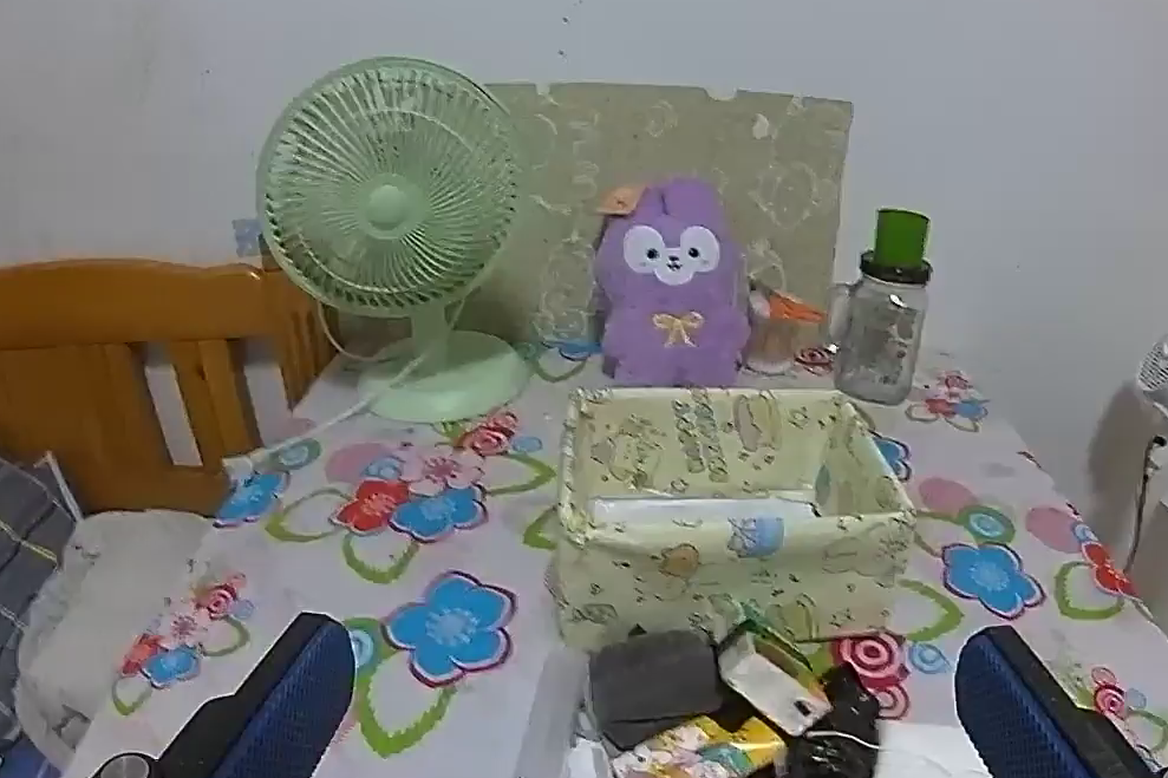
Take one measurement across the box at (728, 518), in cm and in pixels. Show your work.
Physical size: about 19.3 cm
Edge pixels: (560, 518), (913, 518)
Size in pixels = 913 - 560 = 353 px
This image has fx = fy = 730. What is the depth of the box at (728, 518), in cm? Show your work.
Distance = focal length * physical size / size in pixels = 730 * 19.3 / 353 = 39.9 cm
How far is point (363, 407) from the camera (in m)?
0.664
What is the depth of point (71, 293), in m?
0.702
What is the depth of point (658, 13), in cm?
65.0
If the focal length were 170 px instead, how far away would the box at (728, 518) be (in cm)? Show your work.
Distance = focal length * physical size / size in pixels = 170 * 19.3 / 353 = 9.3 cm
